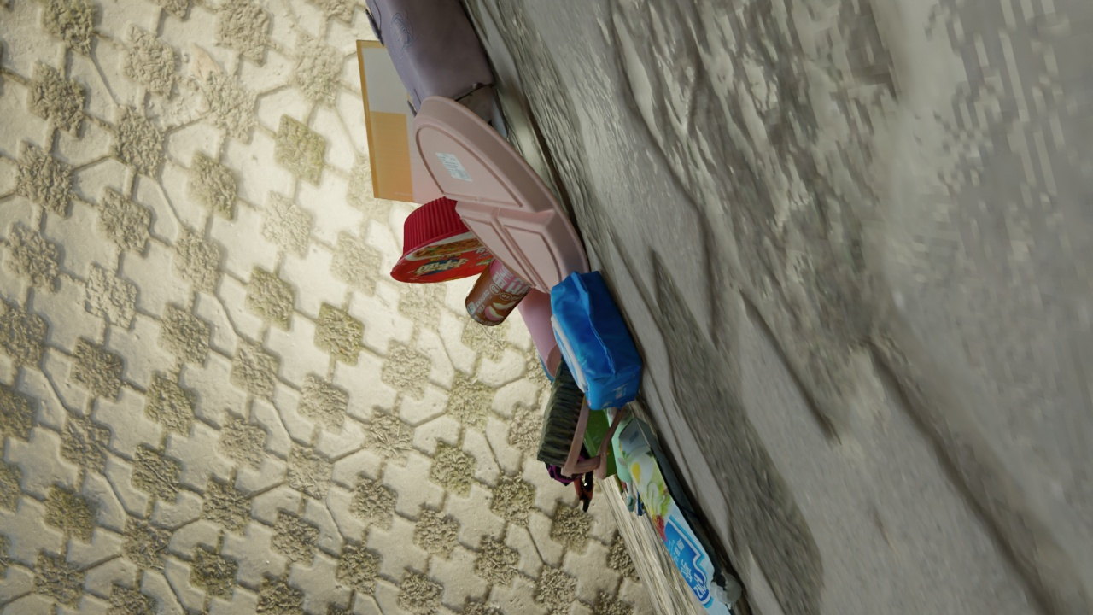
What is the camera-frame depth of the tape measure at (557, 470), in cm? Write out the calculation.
Edges: (550, 477), (589, 456)
Physical span parallel to the image plane ≈ 5.8 cm
Span in the image = √((589 − 550)² + (477 − 456)²) = 44 px
Focal length ≈ 780 px
Distance = focal length × physical span ÷ span in the image = 780 × 5.8 ÷ 44 = 102.8 cm
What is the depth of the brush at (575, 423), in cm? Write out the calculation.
Edges: (565, 361), (538, 460)
Physical span parallel to the image plane ≈ 9.7 cm
Span in the image = √((565 − 538)² + (460 − 361)²) = 103 px
Distance = focal length × physical span ÷ span in the image = 780 × 9.7 ÷ 103 = 73.5 cm
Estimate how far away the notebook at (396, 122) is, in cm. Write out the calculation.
Edges: (357, 41), (410, 201)
Physical span parallel to the image plane ≈ 21.2 cm
Span in the image = √((410 − 357)² + (201 − 41)²) = 169 px
Distance = focal length × physical span ÷ span in the image = 780 × 21.2 ÷ 169 = 97.8 cm
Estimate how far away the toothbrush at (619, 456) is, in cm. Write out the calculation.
Edges: (625, 411), (630, 512)
Physical span parallel to the image plane ≈ 11.9 cm
Span in the image = √((630 − 625)² + (512 − 411)²) = 101 px
Distance = focal length × physical span ÷ span in the image = 780 × 11.9 ÷ 101 = 91.9 cm
